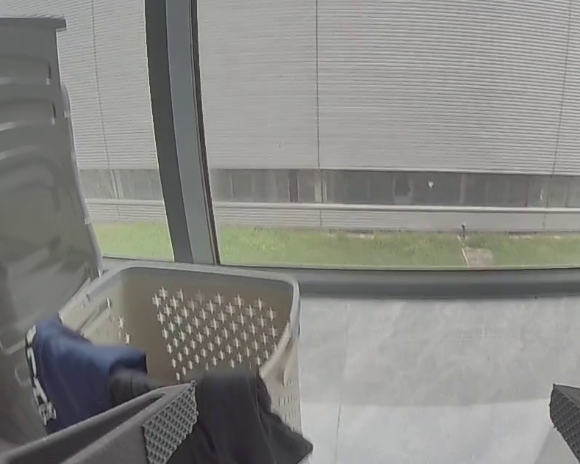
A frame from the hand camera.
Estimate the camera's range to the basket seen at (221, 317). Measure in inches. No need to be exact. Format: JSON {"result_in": 29}
